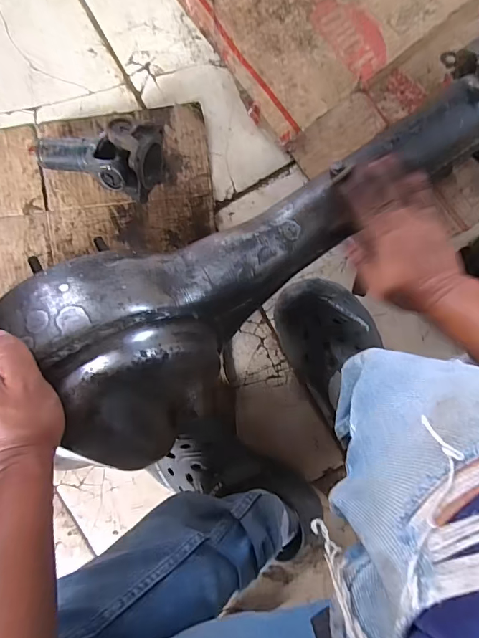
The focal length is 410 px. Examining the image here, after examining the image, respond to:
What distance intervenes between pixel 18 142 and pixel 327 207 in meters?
0.437

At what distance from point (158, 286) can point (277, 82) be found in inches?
13.33

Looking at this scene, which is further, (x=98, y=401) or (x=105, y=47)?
(x=105, y=47)

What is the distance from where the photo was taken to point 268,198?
0.558m

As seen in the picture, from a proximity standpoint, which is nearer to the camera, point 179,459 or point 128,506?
point 179,459

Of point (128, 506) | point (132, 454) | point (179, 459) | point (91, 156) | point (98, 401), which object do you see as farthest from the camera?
point (128, 506)

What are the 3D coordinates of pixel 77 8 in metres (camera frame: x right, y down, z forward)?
(-0.210, -0.403, 0.534)

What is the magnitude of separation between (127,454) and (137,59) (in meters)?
0.493

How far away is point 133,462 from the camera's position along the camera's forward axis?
0.394 meters

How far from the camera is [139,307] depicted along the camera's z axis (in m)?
0.350

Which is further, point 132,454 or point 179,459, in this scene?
point 179,459

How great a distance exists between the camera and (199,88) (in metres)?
0.539

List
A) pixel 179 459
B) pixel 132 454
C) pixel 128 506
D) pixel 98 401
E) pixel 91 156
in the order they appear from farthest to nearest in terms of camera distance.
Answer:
pixel 128 506 > pixel 179 459 > pixel 91 156 > pixel 132 454 > pixel 98 401

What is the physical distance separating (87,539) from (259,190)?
1.886ft

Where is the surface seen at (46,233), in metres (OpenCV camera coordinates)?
(-0.270, -0.120, 0.574)

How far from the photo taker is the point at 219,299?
407mm

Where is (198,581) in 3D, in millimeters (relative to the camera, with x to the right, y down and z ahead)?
(-40, 252, 394)

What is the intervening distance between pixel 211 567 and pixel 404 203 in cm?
41.5

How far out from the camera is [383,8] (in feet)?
1.685

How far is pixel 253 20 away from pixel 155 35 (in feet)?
0.418

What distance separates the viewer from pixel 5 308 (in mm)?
346

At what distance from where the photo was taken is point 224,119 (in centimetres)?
54.3

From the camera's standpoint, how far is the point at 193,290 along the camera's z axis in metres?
0.385
